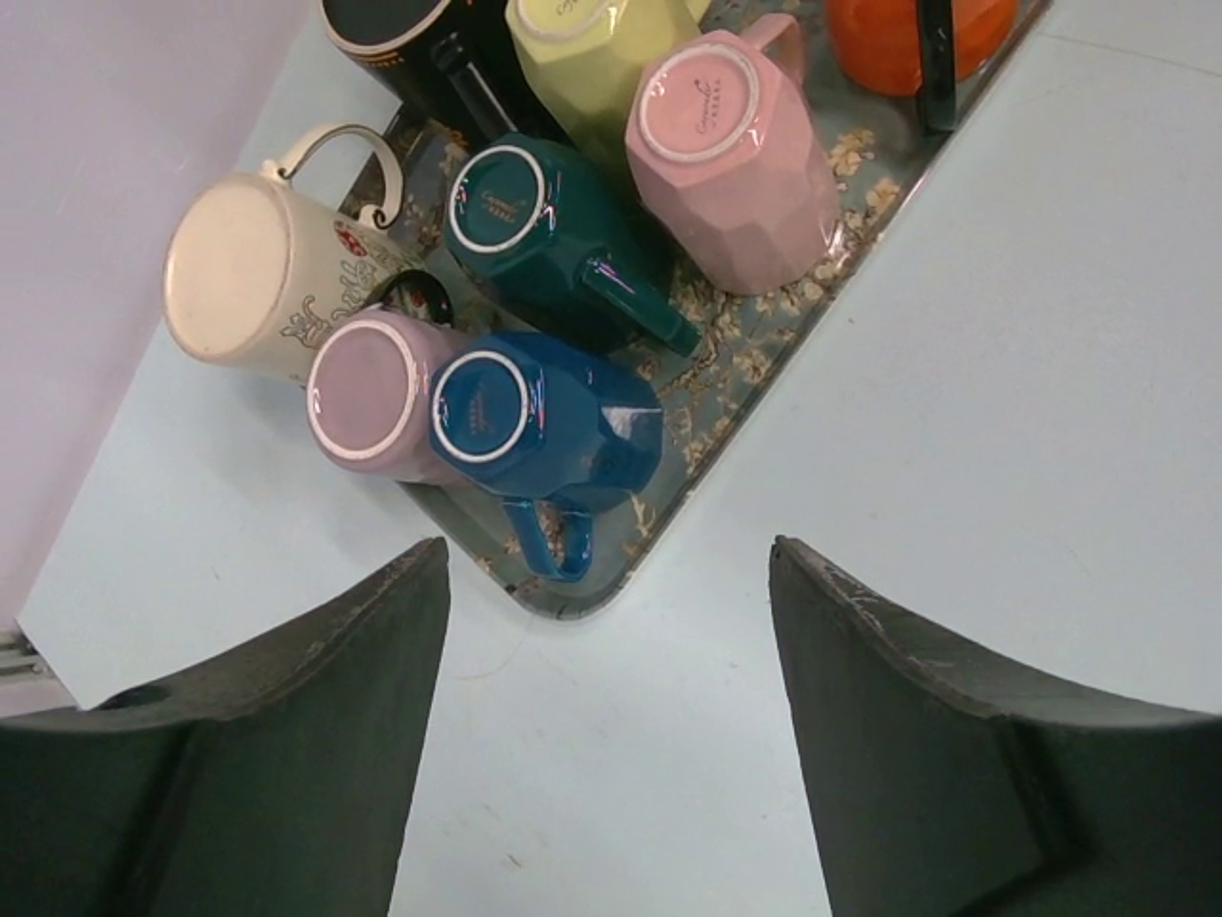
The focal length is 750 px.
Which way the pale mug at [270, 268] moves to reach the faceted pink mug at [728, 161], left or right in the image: right.
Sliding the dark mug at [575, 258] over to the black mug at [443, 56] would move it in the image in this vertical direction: up.
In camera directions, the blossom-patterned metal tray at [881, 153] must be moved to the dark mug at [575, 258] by 148 mm to the left, 64 mm down and 42 mm back.
